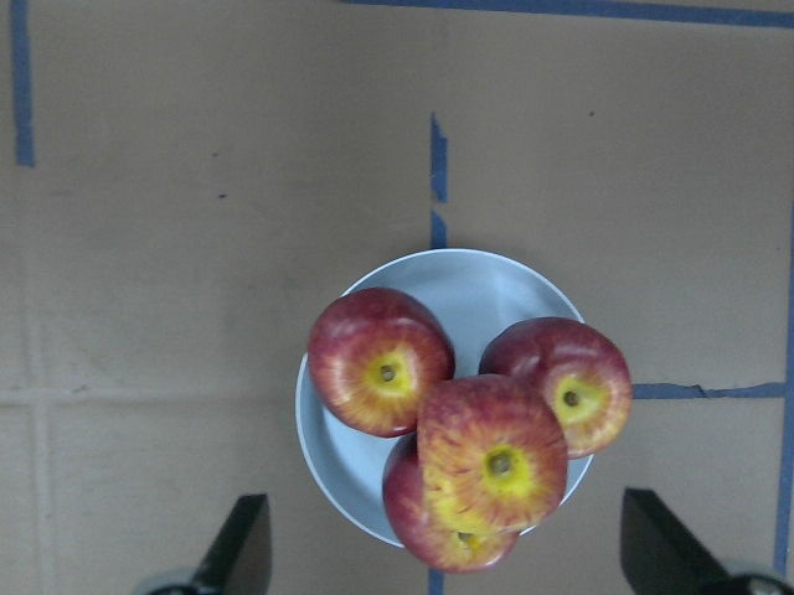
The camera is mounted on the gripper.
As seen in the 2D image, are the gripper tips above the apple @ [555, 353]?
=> No.
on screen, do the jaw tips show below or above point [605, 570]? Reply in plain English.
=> The jaw tips appear above point [605, 570] in the photo.
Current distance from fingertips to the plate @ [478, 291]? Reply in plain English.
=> About 19.7 cm straight-line.
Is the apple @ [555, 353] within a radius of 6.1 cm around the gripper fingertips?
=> No.
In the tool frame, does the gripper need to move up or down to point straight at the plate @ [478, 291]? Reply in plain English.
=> It's up in the gripper's frame.
